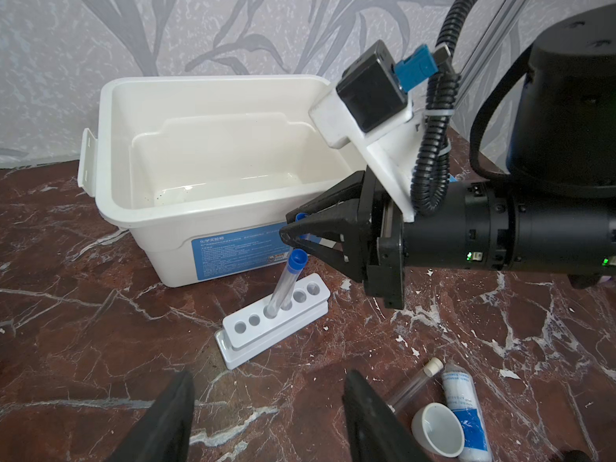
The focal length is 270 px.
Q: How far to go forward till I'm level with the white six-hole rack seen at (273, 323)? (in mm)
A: 176
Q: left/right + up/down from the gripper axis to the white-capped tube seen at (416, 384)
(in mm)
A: right by 195, then down by 229
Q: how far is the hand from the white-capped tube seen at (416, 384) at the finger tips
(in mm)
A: 343
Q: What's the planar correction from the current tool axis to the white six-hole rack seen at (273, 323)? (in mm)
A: right by 8, then down by 141
